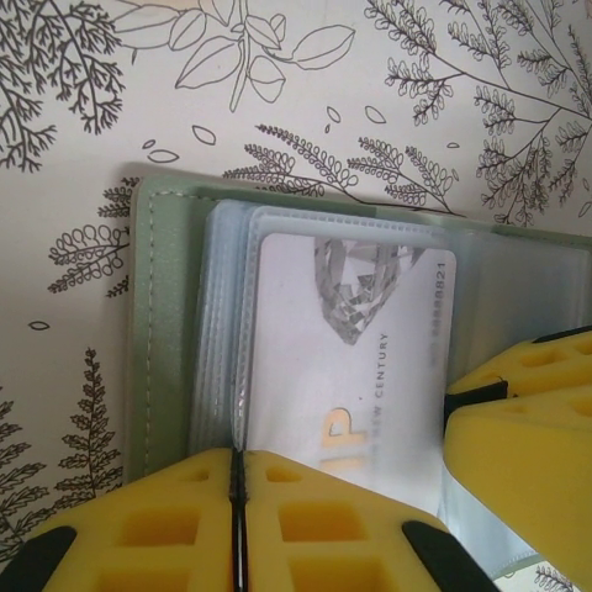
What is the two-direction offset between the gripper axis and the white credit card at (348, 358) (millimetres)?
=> 24 mm to the right, then 15 mm up.
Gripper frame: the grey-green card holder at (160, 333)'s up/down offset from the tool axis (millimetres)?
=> 25 mm up.
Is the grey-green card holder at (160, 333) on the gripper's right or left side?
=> Left.
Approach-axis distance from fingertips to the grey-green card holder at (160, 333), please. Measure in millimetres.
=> 11 mm.
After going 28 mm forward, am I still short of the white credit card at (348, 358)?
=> No.
